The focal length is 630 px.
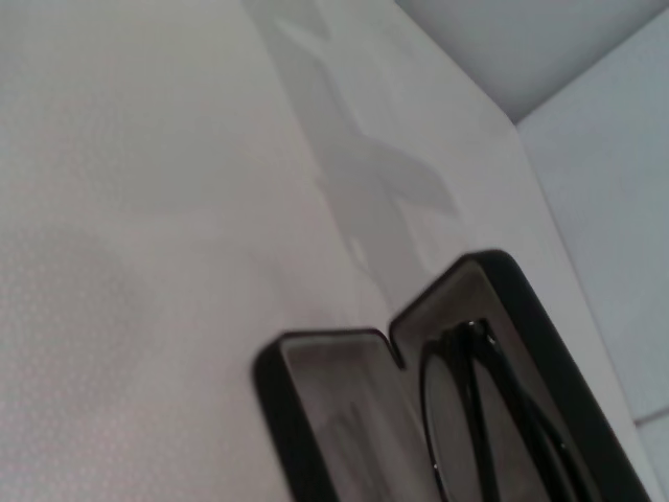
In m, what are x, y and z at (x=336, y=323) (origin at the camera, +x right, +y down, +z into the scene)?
(-0.002, 0.029, 0.257)

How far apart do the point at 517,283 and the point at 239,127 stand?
0.148 m

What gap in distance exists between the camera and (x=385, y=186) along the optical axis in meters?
0.363

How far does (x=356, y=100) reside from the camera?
1.316 ft

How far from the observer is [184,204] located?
0.226 m

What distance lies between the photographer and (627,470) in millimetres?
174

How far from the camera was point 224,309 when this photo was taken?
0.212m

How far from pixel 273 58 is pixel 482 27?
0.341m

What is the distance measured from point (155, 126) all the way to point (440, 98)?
33.7cm

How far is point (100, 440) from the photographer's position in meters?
0.157

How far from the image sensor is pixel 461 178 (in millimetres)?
467

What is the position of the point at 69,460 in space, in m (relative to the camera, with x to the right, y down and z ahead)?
(-0.063, 0.048, 0.149)

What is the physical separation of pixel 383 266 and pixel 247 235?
90 millimetres

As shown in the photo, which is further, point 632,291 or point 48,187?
point 632,291

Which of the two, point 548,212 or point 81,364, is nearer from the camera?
point 81,364

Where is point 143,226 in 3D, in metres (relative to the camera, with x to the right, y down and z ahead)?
(-0.064, -0.009, 0.205)

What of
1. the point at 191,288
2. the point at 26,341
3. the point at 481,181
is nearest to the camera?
the point at 26,341

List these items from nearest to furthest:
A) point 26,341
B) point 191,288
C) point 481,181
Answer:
point 26,341
point 191,288
point 481,181

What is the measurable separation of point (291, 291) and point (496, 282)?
84 mm

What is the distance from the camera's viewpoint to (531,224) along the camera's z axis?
0.530 meters

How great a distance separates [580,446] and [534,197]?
0.430 m

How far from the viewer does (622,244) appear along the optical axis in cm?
52.3

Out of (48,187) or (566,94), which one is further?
(566,94)
